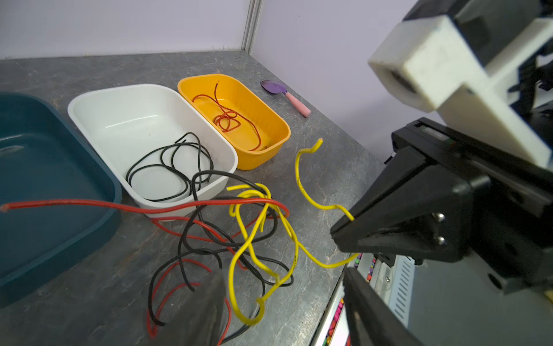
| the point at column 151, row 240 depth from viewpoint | 27.4 cm |
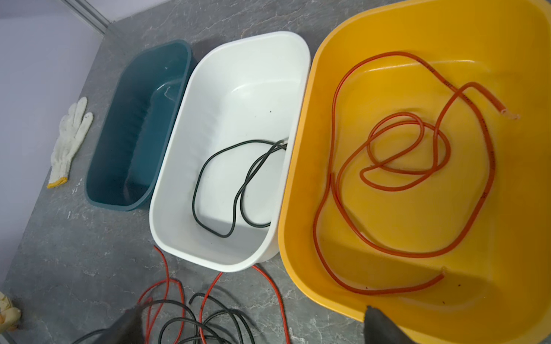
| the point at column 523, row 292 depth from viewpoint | 16.4 cm |
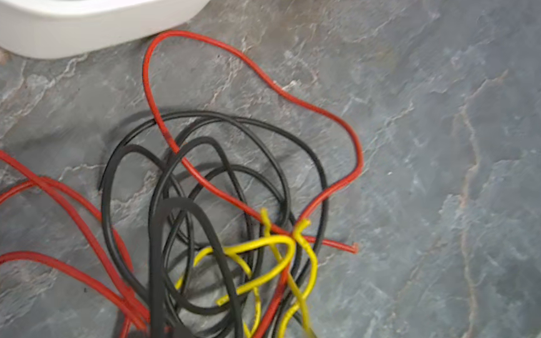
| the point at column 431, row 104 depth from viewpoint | 34.6 cm |
